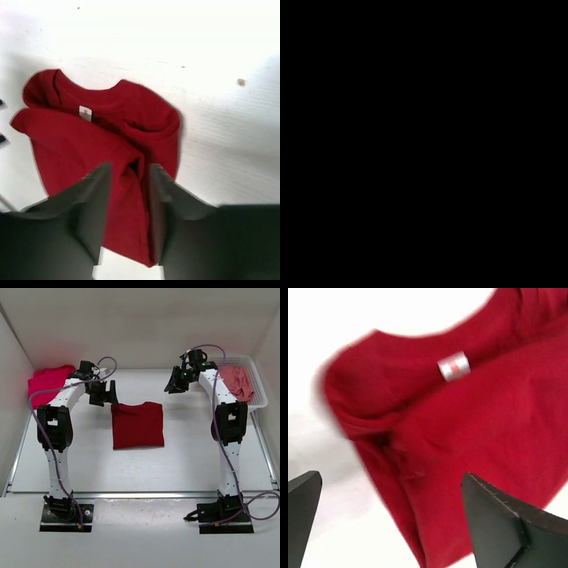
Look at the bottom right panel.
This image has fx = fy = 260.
[INFO] the tag at 453,366 offset from gripper (L/R): 1.9 in right.
